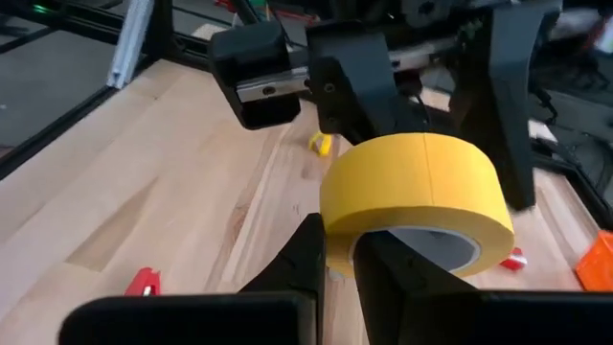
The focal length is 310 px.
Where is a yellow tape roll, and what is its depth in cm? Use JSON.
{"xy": [412, 185], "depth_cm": 8.1}
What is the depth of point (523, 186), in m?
0.111
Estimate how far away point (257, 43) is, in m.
0.128
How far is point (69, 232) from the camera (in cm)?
27.3
